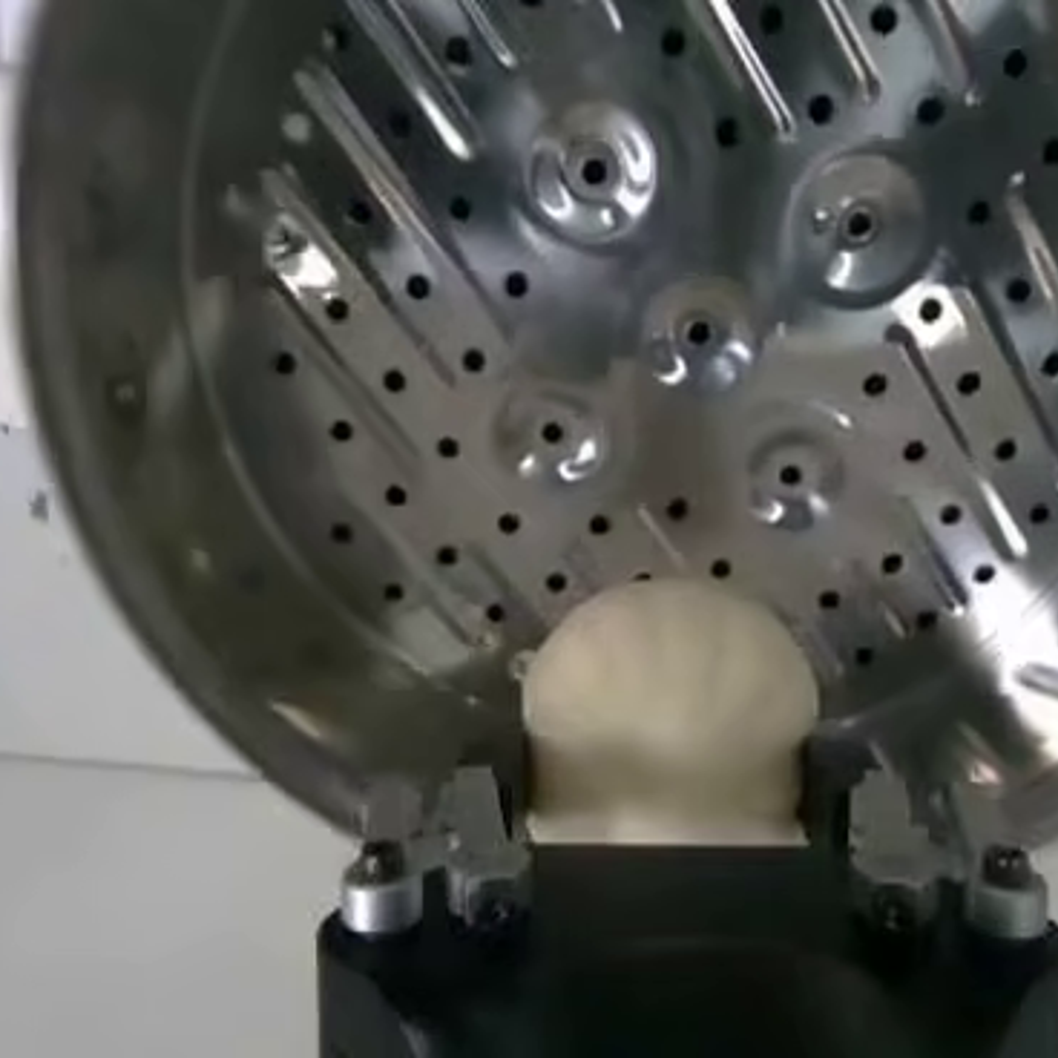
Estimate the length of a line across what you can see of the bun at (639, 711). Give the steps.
Actual size ≈ 7.3 cm
Edges: (521, 711), (817, 711)
Size in pixels = 817 - 521 = 296 px
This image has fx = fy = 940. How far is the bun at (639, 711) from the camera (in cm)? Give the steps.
Depth = focal length * actual size / size in pixels = 940 * 7.3 / 296 = 23.2 cm
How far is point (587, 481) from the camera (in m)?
0.28
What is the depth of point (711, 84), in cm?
24.2
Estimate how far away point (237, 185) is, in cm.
24.4
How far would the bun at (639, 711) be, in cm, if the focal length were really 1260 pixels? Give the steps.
Depth = focal length * actual size / size in pixels = 1260 * 7.3 / 296 = 31.1 cm
